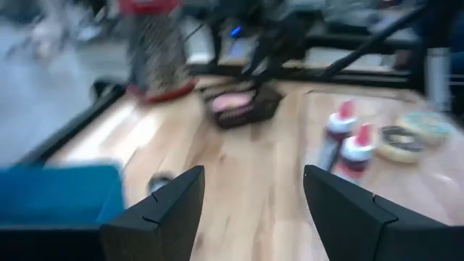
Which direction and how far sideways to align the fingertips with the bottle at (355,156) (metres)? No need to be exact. 0.12 m to the right.
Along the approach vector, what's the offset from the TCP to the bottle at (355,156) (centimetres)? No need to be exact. Roughly 13 cm.
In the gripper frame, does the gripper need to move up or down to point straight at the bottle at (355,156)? Down.
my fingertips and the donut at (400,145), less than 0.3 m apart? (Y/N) N.
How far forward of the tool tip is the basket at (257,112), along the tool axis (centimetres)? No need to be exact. Roughly 34 cm.
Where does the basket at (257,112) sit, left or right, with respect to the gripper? Right.
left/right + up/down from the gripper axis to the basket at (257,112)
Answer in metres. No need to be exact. 0.03 m to the right, 0.06 m down.
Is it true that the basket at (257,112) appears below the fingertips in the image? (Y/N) N.
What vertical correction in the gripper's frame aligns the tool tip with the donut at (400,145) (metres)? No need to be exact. 0.09 m down.
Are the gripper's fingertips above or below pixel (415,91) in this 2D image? Below.
